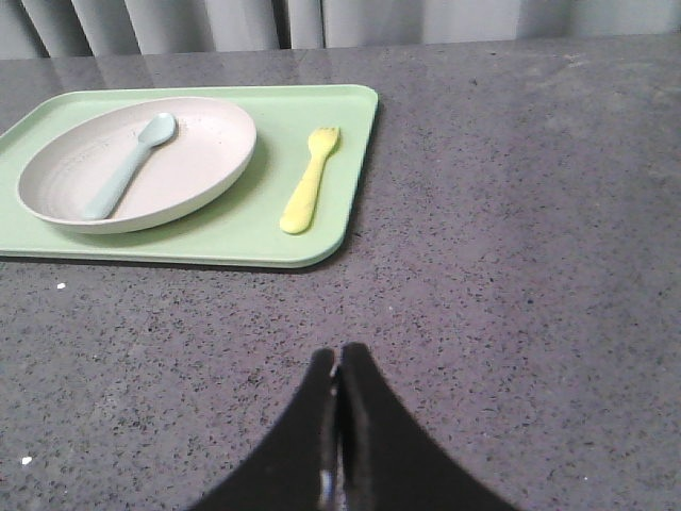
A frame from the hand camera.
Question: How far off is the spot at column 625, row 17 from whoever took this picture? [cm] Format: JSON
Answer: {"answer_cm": 58.4}

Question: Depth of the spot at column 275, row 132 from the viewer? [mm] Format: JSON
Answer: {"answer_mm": 503}

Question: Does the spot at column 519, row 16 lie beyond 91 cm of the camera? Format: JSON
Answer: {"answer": false}

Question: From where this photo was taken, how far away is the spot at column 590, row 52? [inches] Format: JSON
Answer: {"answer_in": 22.1}

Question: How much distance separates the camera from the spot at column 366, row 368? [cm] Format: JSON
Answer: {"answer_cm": 10.0}

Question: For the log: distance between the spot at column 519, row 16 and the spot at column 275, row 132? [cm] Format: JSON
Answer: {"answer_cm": 32.2}

